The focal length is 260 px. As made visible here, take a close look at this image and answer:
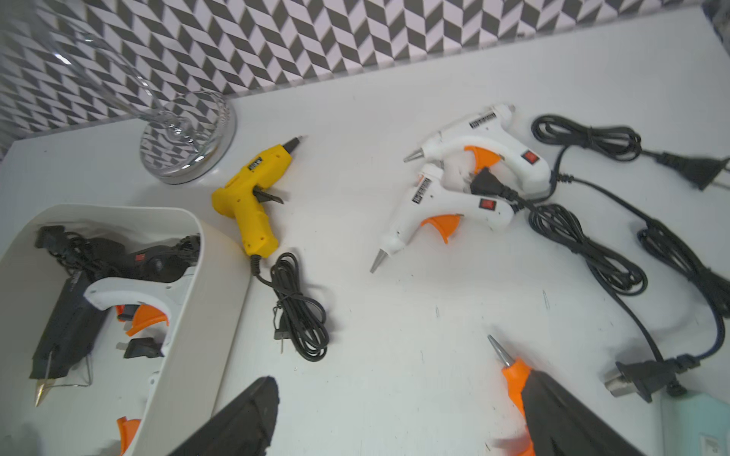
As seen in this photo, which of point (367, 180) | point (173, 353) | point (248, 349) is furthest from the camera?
point (367, 180)

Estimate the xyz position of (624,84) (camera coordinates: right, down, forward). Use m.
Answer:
(0.289, -0.168, 0.299)

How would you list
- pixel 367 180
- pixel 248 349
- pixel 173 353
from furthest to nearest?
pixel 367 180
pixel 248 349
pixel 173 353

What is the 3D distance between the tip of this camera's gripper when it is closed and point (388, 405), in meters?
0.16

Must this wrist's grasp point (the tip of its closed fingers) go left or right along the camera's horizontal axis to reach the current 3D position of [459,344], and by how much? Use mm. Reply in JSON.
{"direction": "right", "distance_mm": 69}

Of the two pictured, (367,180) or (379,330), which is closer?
(379,330)

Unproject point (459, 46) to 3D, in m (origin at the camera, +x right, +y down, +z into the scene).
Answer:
(0.116, -0.253, 0.363)

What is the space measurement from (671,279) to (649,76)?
0.23 metres

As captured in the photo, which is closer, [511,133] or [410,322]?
[410,322]

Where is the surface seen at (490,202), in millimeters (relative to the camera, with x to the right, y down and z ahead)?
(108, -30, 245)

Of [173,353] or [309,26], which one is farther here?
[309,26]

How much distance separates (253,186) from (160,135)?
202 millimetres

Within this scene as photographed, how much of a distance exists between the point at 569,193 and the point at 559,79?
15.6 cm

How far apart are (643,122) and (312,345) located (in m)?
0.41

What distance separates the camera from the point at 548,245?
249 millimetres

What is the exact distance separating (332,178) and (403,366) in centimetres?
21.8

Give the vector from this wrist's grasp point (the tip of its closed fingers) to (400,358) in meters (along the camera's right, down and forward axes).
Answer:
(0.016, 0.056, 0.143)

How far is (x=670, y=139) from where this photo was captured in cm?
26.4

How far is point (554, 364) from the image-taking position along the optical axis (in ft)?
0.70

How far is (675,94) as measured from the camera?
11.09 inches

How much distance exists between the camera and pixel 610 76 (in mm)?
306

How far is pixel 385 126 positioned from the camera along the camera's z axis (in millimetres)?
341

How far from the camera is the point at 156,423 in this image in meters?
0.19

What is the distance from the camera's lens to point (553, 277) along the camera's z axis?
238mm

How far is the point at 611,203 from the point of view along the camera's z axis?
251mm

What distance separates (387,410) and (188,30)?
50.7cm

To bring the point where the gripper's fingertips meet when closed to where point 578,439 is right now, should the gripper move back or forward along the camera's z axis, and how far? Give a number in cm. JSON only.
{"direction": "back", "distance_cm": 3.4}
